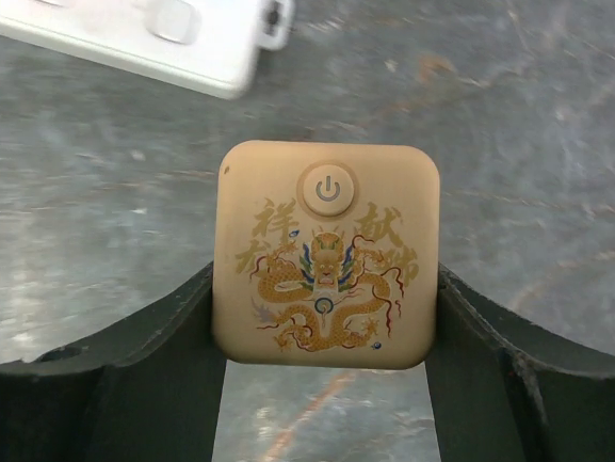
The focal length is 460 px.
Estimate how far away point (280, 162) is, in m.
0.115
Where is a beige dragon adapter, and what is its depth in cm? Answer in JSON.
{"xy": [328, 207], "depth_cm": 11.3}
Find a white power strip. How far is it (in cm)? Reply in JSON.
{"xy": [162, 16], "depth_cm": 16.7}
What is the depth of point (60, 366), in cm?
6.5
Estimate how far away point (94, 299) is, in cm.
19.8
